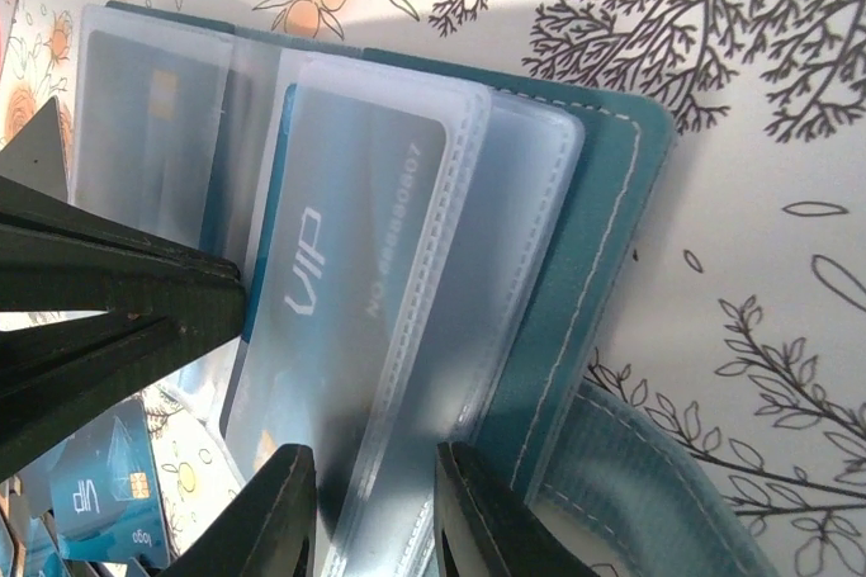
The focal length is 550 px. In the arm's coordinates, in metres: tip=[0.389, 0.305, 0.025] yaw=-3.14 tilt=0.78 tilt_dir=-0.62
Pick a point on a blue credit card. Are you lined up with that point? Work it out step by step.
Blue credit card: pixel (105, 488)
Where the gripper would land if lowered straight down: (382, 471)
Error right in the image ≈ -0.138 m
Error up in the image ≈ -0.043 m
Image right, in the arm's axes = (cos(yaw), sin(yaw)) = (cos(-3.14), sin(-3.14)) = (-1.000, -0.002)
Image up, in the arm's axes = (-sin(yaw), cos(yaw)) = (0.002, -1.000)
Move = error right · image right + error up · image up = -0.138 · (-1.000, -0.002) + (-0.043) · (0.002, -1.000) = (0.138, 0.043) m
Goal = tip + move = (0.389, 0.305) + (0.138, 0.043) = (0.527, 0.348) m
Length of the move = √(0.138² + 0.043²) = 0.145 m
Lined up (within 0.02 m)? 0.145 ≥ 0.02, so no
